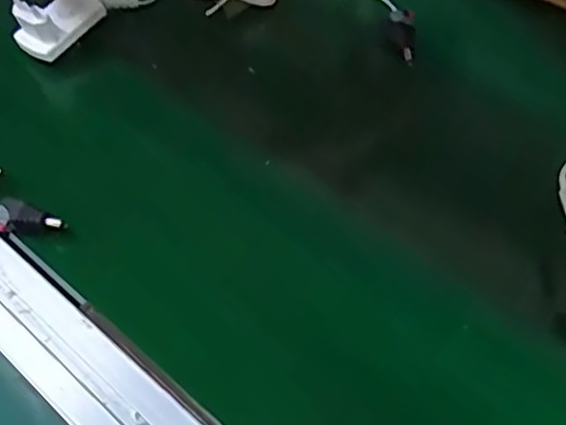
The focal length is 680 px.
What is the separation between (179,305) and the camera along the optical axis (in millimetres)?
494

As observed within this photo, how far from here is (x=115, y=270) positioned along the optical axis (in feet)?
1.443

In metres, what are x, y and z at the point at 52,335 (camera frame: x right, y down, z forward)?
(-0.117, 0.062, 0.348)

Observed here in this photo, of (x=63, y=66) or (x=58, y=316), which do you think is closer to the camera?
(x=58, y=316)

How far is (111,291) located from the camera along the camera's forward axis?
17.54 inches

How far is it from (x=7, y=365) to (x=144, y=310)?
0.498 ft

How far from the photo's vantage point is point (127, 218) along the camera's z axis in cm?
43.4

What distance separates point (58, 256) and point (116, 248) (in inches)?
1.69

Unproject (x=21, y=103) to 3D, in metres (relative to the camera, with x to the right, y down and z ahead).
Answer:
(-0.177, -0.074, 0.463)

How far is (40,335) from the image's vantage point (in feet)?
1.147

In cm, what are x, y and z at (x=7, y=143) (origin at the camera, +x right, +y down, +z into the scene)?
(-17.5, -4.4, 43.4)

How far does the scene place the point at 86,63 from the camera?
497mm

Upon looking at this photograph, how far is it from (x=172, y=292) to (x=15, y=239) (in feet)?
0.408

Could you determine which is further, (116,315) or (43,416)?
(116,315)

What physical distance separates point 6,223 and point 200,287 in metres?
0.164

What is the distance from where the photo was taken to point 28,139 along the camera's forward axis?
456 mm

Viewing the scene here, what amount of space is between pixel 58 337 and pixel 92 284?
8.4 cm

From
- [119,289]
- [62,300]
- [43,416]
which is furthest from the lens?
[119,289]

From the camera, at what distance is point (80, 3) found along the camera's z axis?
18.86 inches

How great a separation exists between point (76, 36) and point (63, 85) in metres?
0.038

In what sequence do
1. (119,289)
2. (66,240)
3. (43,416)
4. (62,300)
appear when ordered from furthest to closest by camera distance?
(119,289)
(66,240)
(62,300)
(43,416)

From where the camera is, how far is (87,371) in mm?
334

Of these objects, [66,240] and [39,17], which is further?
[39,17]
